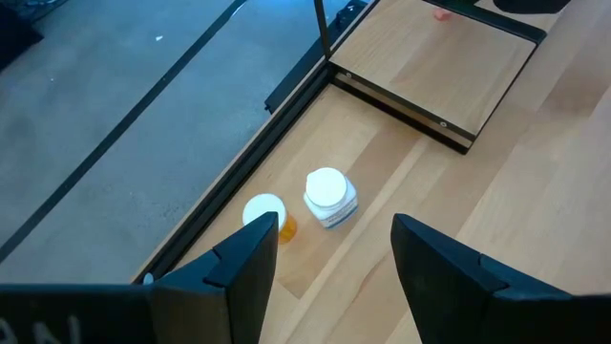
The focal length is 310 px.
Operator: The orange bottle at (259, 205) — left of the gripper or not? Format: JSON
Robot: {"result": true}
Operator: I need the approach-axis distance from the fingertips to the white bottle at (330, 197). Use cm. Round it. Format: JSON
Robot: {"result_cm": 17}
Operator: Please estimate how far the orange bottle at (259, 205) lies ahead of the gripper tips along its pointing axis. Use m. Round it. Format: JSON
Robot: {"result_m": 0.19}
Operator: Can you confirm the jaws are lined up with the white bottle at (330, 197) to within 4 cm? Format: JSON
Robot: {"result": false}
